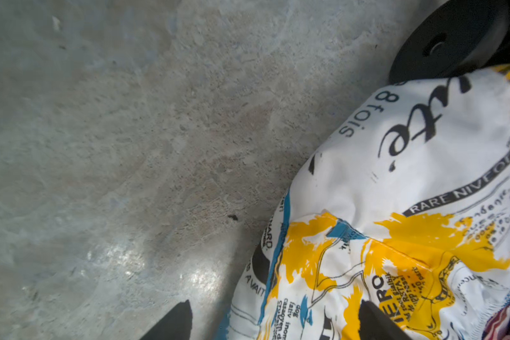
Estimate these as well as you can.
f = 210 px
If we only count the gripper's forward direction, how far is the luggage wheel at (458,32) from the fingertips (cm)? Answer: Estimated 7.3 cm.
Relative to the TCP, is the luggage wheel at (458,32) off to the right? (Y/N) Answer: Y
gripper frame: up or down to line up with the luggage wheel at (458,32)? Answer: Move up.
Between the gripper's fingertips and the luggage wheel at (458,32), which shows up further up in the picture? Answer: In the picture, the luggage wheel at (458,32) appears further up.
